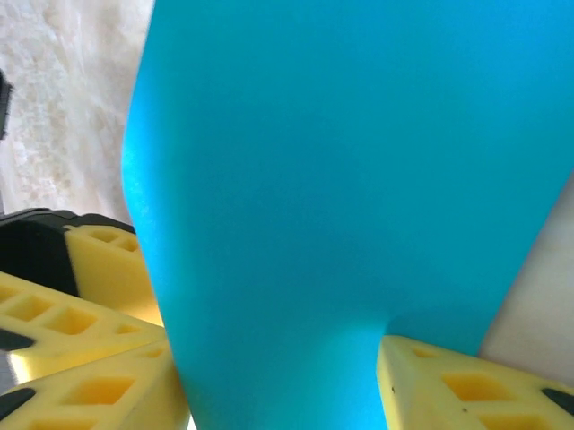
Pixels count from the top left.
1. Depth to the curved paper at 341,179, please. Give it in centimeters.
I'd say 7.6 centimeters.
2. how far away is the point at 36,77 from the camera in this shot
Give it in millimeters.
261 millimeters from the camera.
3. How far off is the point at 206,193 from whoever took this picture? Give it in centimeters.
Looks like 7.1 centimeters.
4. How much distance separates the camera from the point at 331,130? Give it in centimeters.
About 7.3 centimeters.
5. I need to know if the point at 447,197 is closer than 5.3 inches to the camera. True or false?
True.
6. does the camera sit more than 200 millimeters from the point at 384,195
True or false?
False.
